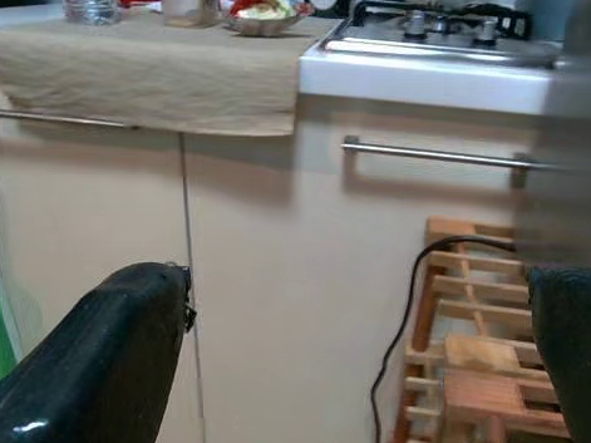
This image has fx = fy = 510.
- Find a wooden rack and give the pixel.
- [474, 413]
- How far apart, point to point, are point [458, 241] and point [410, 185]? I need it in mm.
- ~80 millimeters.
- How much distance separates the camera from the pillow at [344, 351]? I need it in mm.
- Not found.
